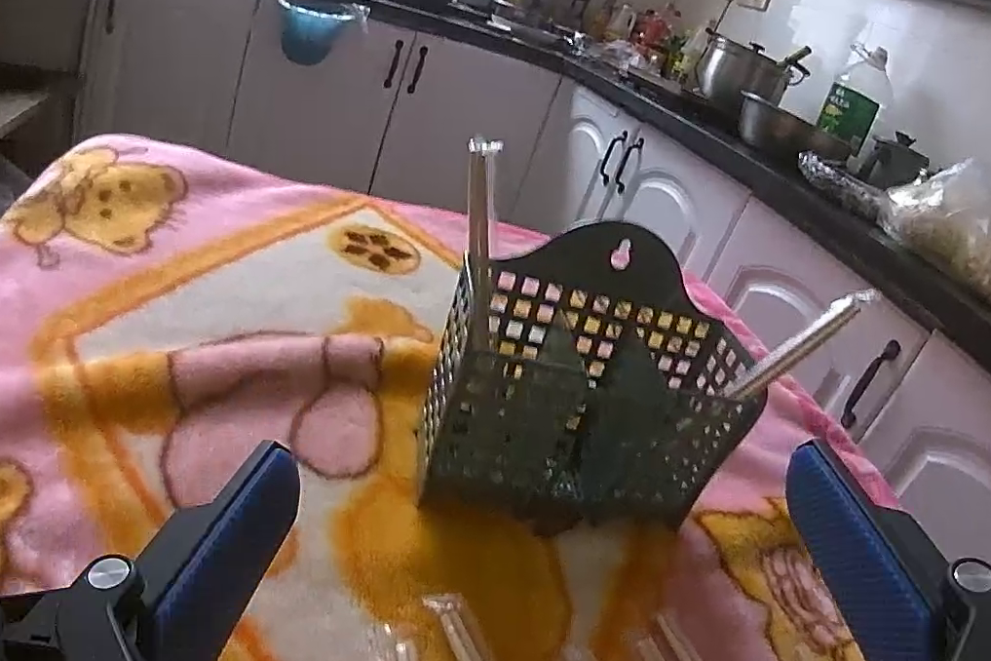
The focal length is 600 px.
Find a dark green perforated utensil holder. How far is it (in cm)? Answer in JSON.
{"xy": [590, 406], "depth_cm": 29.9}
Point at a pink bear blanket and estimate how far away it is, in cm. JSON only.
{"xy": [54, 367], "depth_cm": 26.0}
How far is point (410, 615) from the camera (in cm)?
24.4
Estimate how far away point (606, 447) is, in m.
0.318
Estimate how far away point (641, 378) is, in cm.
32.0
